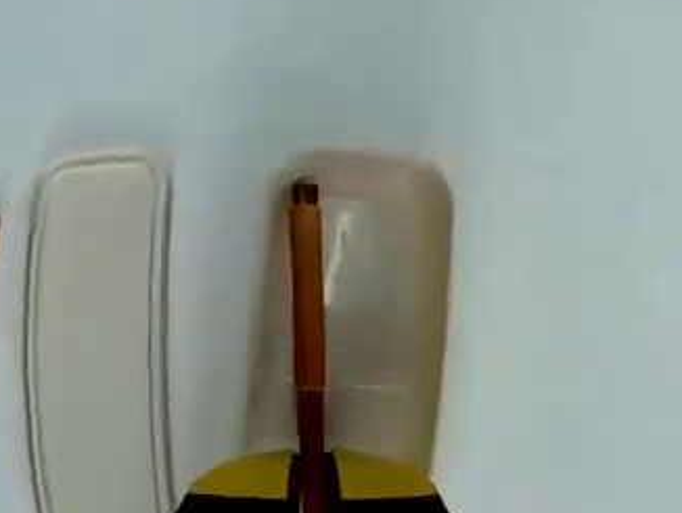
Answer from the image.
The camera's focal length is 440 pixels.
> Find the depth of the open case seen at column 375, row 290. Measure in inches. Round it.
5
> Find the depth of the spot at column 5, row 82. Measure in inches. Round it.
6
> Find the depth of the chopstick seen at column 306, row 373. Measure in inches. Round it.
5
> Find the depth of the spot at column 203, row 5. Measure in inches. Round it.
6
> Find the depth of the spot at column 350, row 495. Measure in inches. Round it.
3
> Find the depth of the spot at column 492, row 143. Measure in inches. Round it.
6
